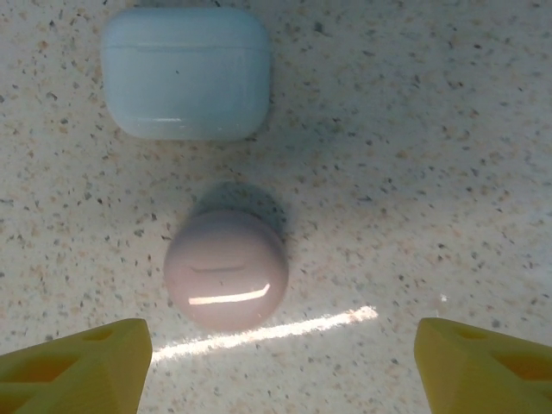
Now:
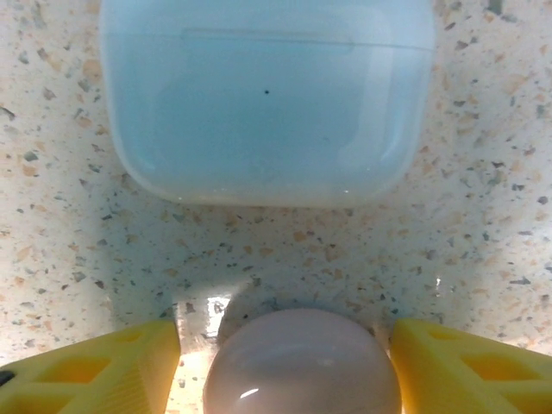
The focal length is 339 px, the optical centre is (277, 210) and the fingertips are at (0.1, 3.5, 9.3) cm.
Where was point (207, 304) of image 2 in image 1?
[164, 214]
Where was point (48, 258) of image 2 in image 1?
[70, 184]
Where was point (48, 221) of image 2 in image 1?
[71, 160]
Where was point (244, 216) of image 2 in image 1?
[185, 155]
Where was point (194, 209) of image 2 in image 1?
[155, 150]
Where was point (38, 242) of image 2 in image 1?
[65, 174]
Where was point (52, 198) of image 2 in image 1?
[74, 146]
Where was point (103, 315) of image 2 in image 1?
[100, 222]
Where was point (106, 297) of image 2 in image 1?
[103, 210]
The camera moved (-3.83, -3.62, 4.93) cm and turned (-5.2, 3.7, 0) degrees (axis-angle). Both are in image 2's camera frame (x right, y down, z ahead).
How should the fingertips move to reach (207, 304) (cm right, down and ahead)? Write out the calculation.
Same point in image 1: (164, 214)
Lens distortion: small
Corrected for the turn = (164, 214) rotated by (5.2, -3.7, 0) degrees = (139, 183)
Shift in y = 183 - 304 = -121 px
Pixels from centre = 183 - 210 = -27 px
Depth = (focal length × move down - pixels from centre × move ahead) / shift = (339 × (-3.62) - (-27) × 4.93) / (-121) = (-1227.18 - (-133.11)) / (-121) = -1094.07 / (-121) = 9.0 cm
Right of the camera = (x - centre x) × depth / focal length = (207 - 277) × 9.0 / 339 = -1.9 cm
Down from the camera = (y - centre y) × depth / focal length = (304 - 210) × 9.0 / 339 = 2.5 cm
Offset = (right, down, depth) - fingertips = (-1.9, 2.5, 9.0) - (0.1, 3.5, 9.3) = (-2.0, -1.0, -0.3) cm
Between the fingers? maybe
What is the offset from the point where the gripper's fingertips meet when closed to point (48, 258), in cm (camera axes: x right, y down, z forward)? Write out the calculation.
Same point in image 1: (70, 184)
Lens distortion: small
Corrected for the turn = (70, 184) rotated by (5.2, -3.7, 0) degrees = (36, 151)
Shift in y = 151 - 258 = -107 px
Pixels from centre = 151 - 210 = -59 px
Depth = (focal length × move down - pixels from centre × move ahead) / shift = (339 × (-3.62) - (-59) × 4.93) / (-107) = (-1227.18 - (-290.87)) / (-107) = -936.31 / (-107) = 8.8 cm
Right of the camera = (x - centre x) × depth / focal length = (48 - 277) × 8.8 / 339 = -5.9 cm
Down from the camera = (y - centre y) × depth / focal length = (258 - 210) × 8.8 / 339 = 1.2 cm
Offset = (right, down, depth) - fingertips = (-5.9, 1.2, 8.8) - (0.1, 3.5, 9.3) = (-6.0, -2.3, -0.5) cm
Between the fingers? no
